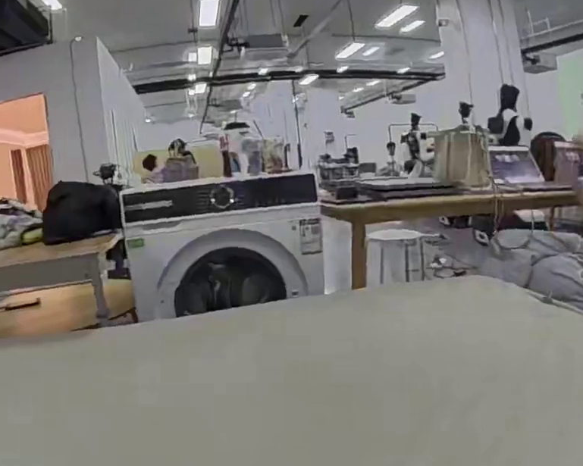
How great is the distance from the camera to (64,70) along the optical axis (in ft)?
17.190

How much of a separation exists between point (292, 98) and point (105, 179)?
20.522ft

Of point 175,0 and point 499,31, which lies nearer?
point 499,31

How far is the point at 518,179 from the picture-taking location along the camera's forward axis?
1689mm

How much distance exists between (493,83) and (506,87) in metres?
2.382

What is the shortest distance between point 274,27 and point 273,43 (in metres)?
0.614

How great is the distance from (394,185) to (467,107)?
166.15 inches

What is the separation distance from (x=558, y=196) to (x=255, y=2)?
27.028 ft

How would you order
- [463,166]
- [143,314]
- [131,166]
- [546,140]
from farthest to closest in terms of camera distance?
1. [131,166]
2. [546,140]
3. [463,166]
4. [143,314]

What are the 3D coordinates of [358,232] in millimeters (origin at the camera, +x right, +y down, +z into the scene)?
(213, -5, 1356)

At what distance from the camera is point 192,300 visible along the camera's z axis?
4.109ft

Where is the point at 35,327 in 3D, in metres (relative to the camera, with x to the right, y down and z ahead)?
(-0.851, 0.305, 1.238)

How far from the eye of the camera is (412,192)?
1.368 m

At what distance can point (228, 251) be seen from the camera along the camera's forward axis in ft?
4.064

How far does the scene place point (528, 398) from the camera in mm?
488

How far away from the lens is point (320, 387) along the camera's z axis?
565mm

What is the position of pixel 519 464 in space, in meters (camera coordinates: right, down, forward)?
(0.244, 0.223, 0.363)

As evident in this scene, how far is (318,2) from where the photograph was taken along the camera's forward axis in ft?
27.310

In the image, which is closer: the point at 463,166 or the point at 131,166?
the point at 463,166

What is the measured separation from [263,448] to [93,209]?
35.02 inches

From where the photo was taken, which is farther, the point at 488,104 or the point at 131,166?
the point at 131,166

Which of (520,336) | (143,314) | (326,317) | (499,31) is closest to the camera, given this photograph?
(520,336)

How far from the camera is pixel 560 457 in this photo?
1.191 ft
